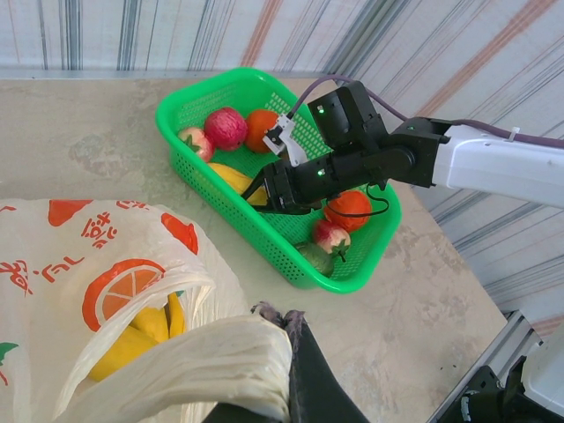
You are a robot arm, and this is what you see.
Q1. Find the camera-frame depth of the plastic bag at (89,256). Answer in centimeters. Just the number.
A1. 24.9

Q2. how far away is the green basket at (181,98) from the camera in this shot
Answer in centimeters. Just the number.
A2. 48.9

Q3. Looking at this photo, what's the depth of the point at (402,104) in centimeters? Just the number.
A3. 83.9

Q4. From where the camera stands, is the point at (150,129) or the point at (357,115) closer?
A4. point at (357,115)

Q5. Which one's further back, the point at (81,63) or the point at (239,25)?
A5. point at (239,25)

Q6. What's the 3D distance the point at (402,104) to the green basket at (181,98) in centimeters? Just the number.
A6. 57.3

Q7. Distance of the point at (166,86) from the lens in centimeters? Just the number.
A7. 62.5

